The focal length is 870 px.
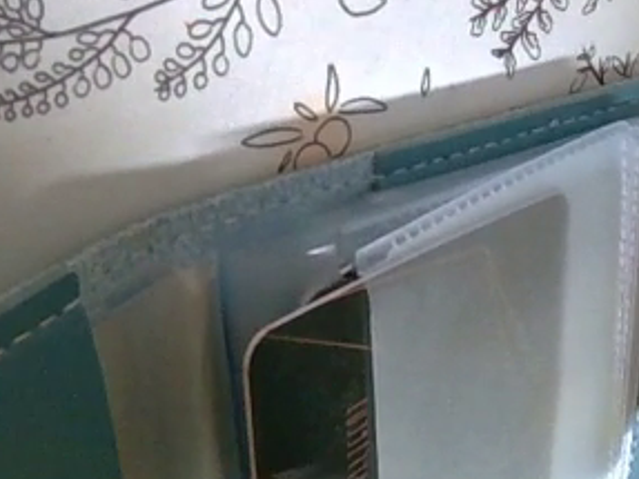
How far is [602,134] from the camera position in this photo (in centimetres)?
12.7

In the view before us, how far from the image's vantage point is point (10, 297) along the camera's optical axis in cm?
8.0

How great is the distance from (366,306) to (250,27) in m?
0.033

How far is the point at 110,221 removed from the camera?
0.287 ft

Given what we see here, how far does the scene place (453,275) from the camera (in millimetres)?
111

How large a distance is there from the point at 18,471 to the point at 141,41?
0.140ft

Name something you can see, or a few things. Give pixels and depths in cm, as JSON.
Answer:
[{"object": "dark card", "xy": [317, 402], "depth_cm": 9.3}]

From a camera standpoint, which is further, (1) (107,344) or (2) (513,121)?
(2) (513,121)

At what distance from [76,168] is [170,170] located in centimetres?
1.0

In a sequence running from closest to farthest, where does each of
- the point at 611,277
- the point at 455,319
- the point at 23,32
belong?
the point at 23,32
the point at 455,319
the point at 611,277

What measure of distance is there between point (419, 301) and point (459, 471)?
2.8 centimetres

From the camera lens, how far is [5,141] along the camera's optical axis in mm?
79

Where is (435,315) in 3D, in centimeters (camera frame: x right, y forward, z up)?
(1.4, 11.0, -0.9)

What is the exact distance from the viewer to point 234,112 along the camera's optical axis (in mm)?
93

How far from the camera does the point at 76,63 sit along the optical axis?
0.265 feet

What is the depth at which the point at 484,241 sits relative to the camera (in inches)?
4.48

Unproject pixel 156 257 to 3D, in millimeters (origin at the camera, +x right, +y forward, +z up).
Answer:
(-17, 88, -2)

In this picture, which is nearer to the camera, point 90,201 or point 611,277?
point 90,201
